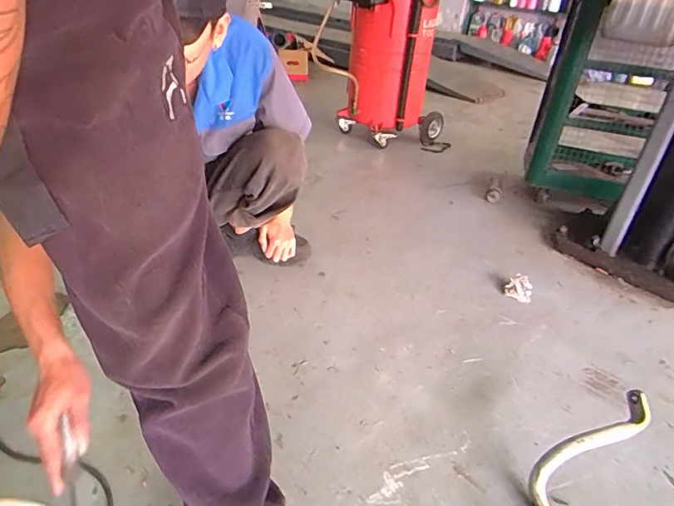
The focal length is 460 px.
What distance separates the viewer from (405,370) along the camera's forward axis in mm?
1035

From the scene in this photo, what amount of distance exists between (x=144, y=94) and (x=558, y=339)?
1123mm

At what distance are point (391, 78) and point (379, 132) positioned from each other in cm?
24.1

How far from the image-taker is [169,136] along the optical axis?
396 millimetres

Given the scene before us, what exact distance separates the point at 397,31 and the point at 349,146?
22.16 inches

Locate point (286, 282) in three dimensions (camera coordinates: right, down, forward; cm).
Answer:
(-13.8, 8.1, 127.0)

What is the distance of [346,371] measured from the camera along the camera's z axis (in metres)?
1.022

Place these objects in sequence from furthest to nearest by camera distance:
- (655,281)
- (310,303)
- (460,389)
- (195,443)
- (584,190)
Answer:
(584,190), (655,281), (310,303), (460,389), (195,443)

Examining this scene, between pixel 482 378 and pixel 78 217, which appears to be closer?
pixel 78 217

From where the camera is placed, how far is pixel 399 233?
1.558m

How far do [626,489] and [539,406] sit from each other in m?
0.200

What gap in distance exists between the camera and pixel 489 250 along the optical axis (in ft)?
4.933

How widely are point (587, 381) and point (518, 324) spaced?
0.213m

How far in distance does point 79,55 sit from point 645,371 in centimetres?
126.9

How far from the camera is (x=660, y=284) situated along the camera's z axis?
1.407m

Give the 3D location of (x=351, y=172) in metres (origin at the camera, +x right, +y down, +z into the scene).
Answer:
(0.062, -0.349, 2.022)

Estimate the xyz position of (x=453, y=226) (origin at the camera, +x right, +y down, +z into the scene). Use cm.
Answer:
(40.7, -9.2, 162.3)

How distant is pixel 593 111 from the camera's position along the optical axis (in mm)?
1655

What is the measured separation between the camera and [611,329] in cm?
125.0

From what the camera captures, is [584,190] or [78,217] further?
[584,190]

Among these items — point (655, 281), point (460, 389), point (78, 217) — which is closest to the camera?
point (78, 217)

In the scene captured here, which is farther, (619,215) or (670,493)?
(619,215)

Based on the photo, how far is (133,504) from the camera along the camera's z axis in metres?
0.738
